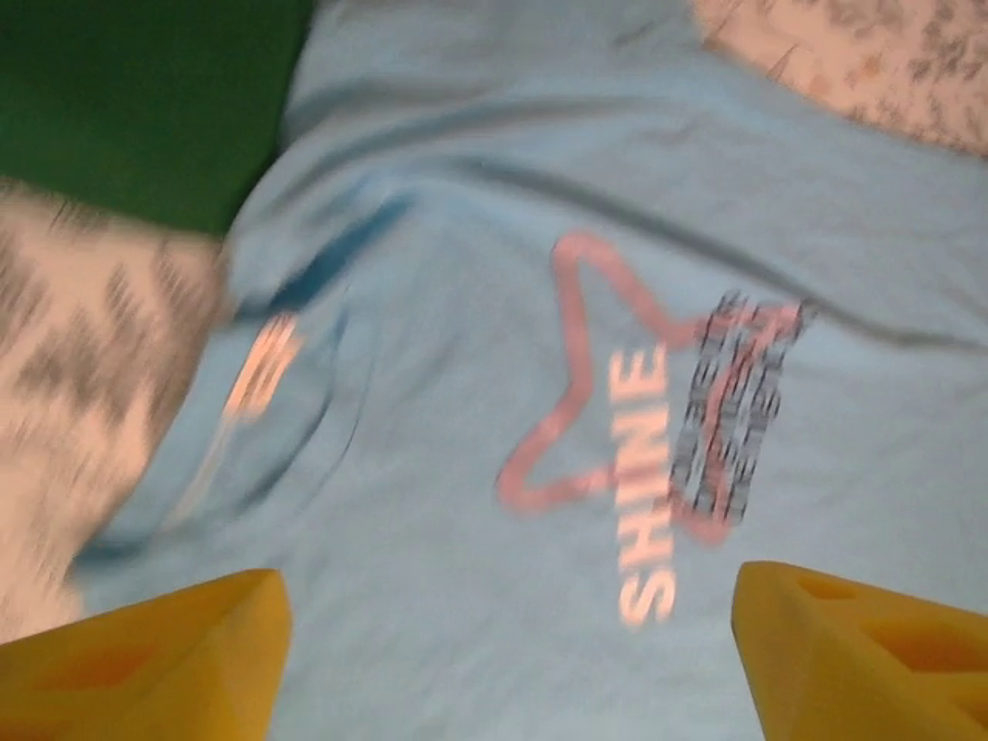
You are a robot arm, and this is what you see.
> How big is the sideways gap from the hand to the blue cloth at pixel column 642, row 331, and which way? Use a full sentence.
The left-right offset of the blue cloth with respect to the end effector is 2.7 in right.
> If the hand keeps moving straight where it points, how far until the fingertips are level with the blue cloth? Use a full sentence.
Measured along the approach axis, the fingertips are short of the blue cloth by 8.2 in.
